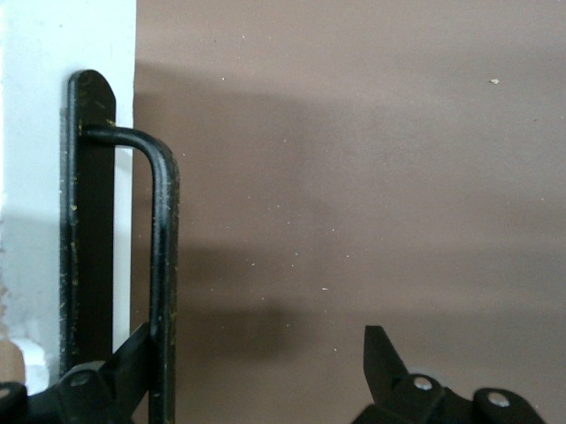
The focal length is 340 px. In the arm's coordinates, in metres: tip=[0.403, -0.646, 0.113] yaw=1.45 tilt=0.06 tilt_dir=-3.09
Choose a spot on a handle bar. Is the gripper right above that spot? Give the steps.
Handle bar: at (162, 265)
Where the gripper would land: (275, 286)
Error right in the picture ≈ -0.035 m
Error up in the picture ≈ 0.045 m
Picture right, in the arm's axes = (cos(yaw), sin(yaw)) = (cos(1.45), sin(1.45)) = (0.121, 0.993)
Picture up, in the arm's axes = (-sin(yaw), cos(yaw)) = (-0.993, 0.121)
Move = error right × picture right + error up × picture up = -0.035 × (0.121, 0.993) + 0.045 × (-0.993, 0.121) = (-0.049, -0.029) m
New position = tip + move = (0.403, -0.646) + (-0.049, -0.029) = (0.354, -0.675) m
Distance to move = √((-0.049)² + (-0.029)²) = 0.057 m
Lined up (within 0.02 m)? 0.057 ≥ 0.02, so no
